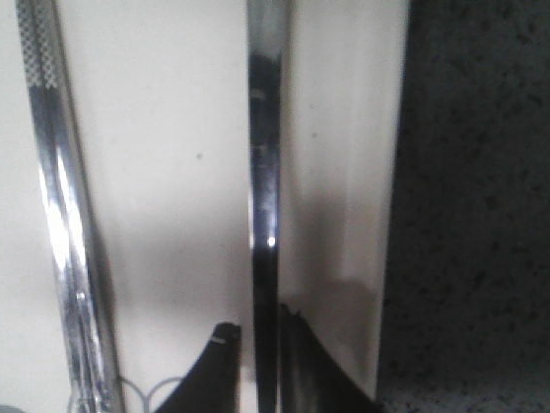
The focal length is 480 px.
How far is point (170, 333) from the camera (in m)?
0.135
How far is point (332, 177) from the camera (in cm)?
11.9
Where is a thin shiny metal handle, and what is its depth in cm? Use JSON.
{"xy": [97, 409], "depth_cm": 14.4}
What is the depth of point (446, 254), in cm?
12.3
